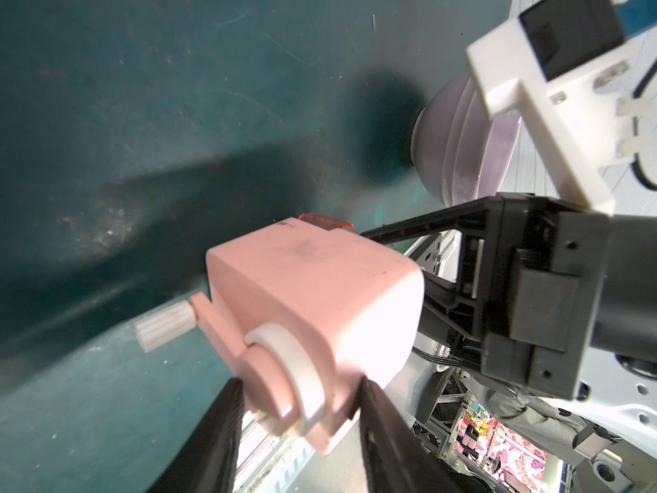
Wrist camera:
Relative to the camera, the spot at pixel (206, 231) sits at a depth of 115 mm.
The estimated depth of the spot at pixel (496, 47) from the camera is 124 mm.
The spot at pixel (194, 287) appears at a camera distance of 117 mm.
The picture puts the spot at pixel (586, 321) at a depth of 110 mm.
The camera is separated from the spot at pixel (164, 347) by 114 mm.
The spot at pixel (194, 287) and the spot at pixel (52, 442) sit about 69 mm from each other.
